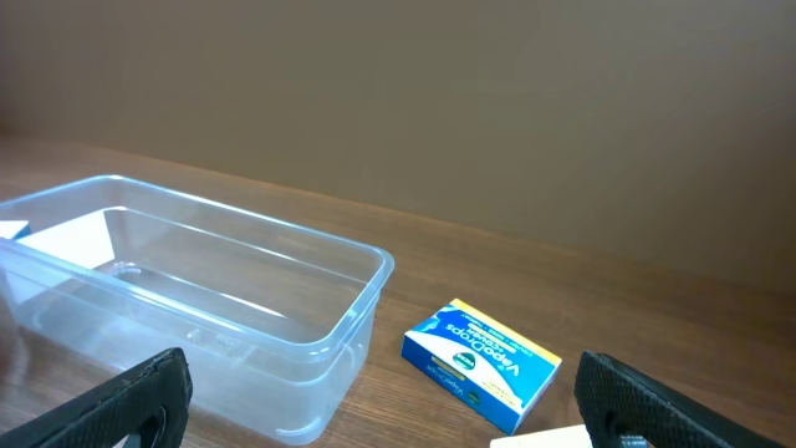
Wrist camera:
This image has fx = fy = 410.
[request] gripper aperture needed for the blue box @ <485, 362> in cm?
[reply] 11.0
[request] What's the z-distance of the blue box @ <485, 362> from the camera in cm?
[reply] 33.0
